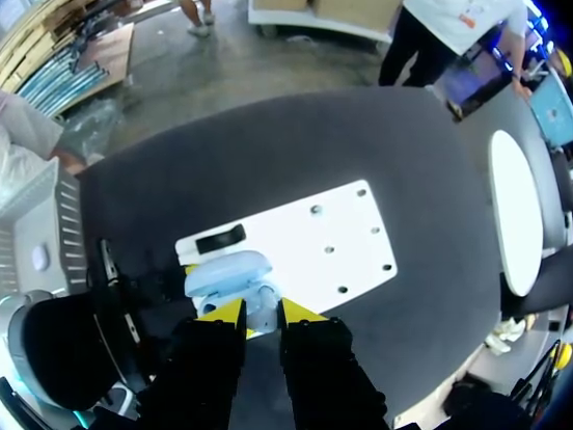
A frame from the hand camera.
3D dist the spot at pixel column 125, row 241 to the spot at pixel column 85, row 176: 16cm
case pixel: column 227, row 275
